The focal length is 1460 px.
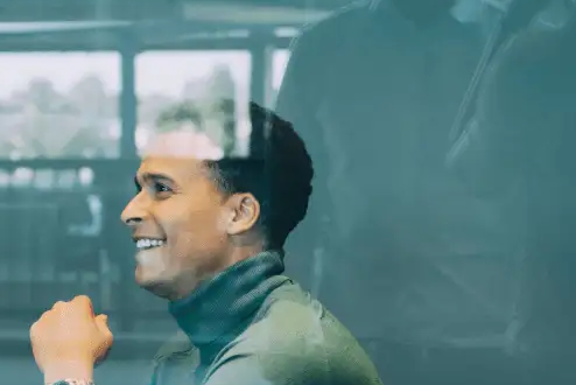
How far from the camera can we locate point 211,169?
319 cm

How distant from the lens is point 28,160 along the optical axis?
3.87 meters

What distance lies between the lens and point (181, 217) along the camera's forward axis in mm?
3002

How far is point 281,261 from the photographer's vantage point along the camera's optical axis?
2740 millimetres

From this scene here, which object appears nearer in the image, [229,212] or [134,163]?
[229,212]

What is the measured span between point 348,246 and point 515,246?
0.41 m

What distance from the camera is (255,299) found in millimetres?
2633

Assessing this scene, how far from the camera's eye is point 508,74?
142 inches

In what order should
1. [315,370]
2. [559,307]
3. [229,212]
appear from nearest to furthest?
1. [315,370]
2. [229,212]
3. [559,307]

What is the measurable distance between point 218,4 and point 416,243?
2.60 ft

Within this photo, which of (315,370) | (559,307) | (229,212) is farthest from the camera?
(559,307)

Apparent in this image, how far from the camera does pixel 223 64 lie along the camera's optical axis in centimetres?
375

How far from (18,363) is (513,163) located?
1370 millimetres

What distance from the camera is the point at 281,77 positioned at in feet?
12.1

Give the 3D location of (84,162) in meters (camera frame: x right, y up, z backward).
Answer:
(-0.53, 0.08, -3.82)

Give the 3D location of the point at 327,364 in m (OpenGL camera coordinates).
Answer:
(0.07, -0.30, -2.50)

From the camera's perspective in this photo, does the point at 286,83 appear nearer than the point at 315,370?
No

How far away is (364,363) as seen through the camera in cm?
256

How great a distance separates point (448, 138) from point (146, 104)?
31.3 inches

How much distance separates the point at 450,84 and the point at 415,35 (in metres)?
0.15

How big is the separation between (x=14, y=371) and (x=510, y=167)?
138 cm

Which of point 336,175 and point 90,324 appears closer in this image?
point 90,324

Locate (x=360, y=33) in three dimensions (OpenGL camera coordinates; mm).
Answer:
(182, 395, -3654)
